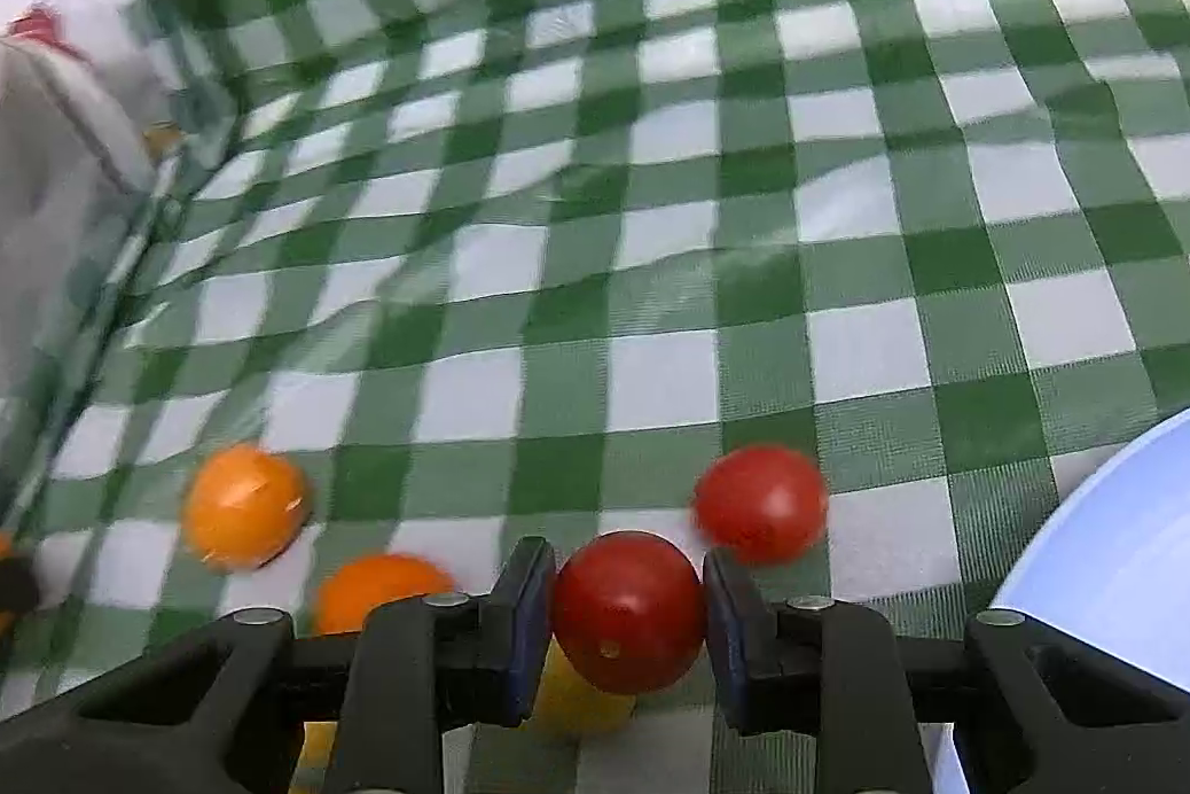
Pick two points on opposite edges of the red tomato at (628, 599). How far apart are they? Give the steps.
True size: about 2.7 cm
Edge pixels: (628, 531), (628, 694)
Size in pixels = 694 - 531 = 163 px
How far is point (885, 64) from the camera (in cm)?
32.3
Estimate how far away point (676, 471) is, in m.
0.238
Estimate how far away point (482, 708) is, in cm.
9.2
